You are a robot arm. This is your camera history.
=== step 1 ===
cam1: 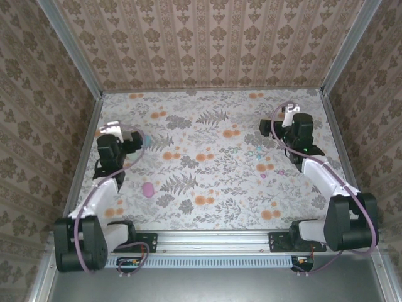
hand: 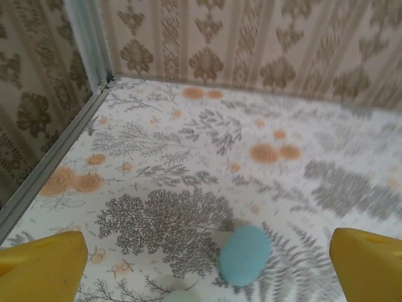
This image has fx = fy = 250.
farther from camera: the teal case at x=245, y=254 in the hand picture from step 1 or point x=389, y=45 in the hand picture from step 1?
Probably point x=389, y=45 in the hand picture from step 1.
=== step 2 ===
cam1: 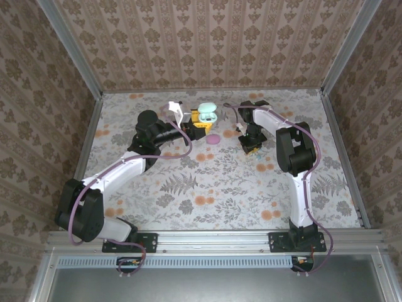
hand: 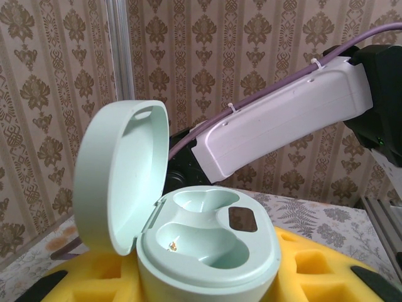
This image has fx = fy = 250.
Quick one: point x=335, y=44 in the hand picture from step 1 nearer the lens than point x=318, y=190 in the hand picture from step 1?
No
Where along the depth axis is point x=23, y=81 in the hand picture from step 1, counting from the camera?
Somewhere near 34.2 centimetres.
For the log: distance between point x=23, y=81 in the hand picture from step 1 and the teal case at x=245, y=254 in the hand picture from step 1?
About 37.0 centimetres, straight-line.
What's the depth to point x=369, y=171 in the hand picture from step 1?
About 34.8 centimetres.
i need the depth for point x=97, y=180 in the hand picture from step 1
The camera is 31.3 centimetres from point x=97, y=180 in the hand picture from step 1.
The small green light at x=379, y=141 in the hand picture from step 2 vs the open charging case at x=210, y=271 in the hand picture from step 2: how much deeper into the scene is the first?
About 20.2 centimetres further away.
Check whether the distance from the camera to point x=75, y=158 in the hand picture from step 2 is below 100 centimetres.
Yes
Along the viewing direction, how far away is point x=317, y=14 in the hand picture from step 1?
39.6 centimetres, roughly.
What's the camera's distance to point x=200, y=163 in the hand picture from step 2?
About 24.8 centimetres.
